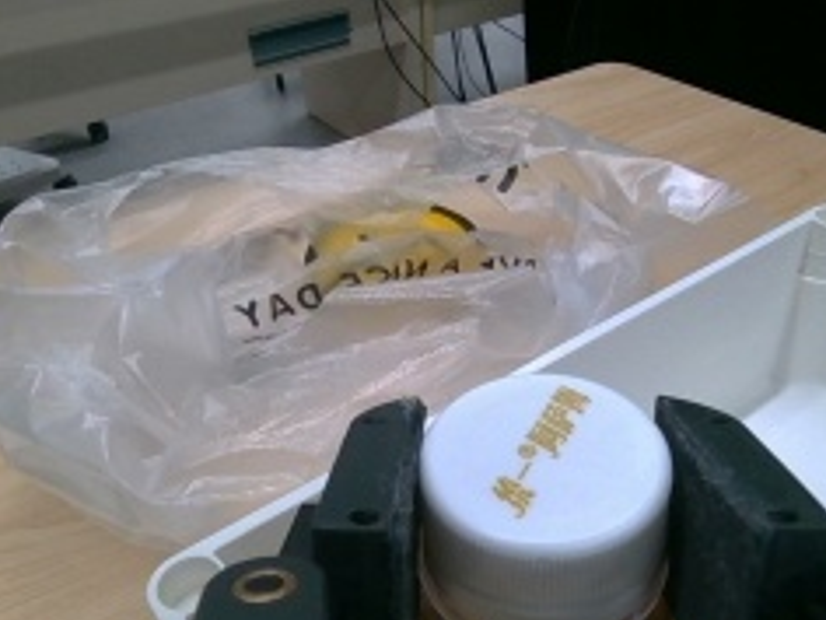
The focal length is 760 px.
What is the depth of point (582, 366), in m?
0.250
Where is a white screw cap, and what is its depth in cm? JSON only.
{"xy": [544, 478], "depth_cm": 8.7}
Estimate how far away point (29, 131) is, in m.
1.291
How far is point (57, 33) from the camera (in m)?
1.233
